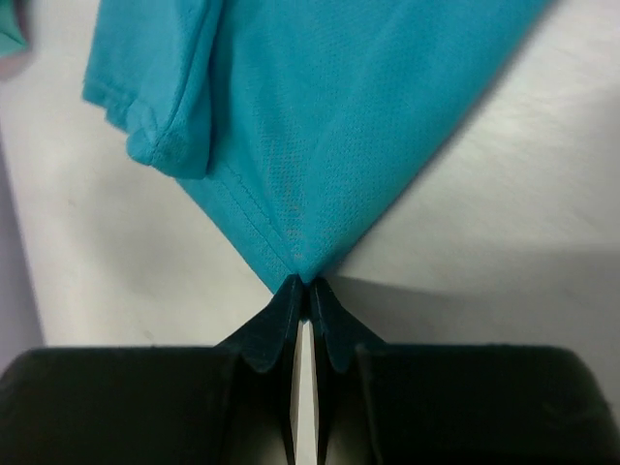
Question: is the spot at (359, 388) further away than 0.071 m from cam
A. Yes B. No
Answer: B. No

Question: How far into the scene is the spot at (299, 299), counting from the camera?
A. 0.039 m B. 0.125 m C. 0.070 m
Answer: B. 0.125 m

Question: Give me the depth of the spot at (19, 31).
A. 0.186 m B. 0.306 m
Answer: B. 0.306 m

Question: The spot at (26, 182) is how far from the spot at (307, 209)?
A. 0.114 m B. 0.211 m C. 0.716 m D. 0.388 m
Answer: D. 0.388 m

